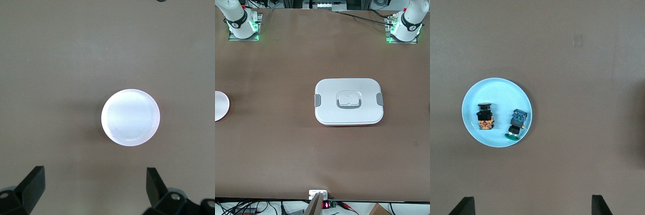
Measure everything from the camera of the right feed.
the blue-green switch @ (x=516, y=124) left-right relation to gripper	left
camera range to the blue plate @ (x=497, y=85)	20.1 in
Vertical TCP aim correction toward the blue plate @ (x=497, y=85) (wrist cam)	up
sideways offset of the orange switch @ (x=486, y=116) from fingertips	left 5.8 in
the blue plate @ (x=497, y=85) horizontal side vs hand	left
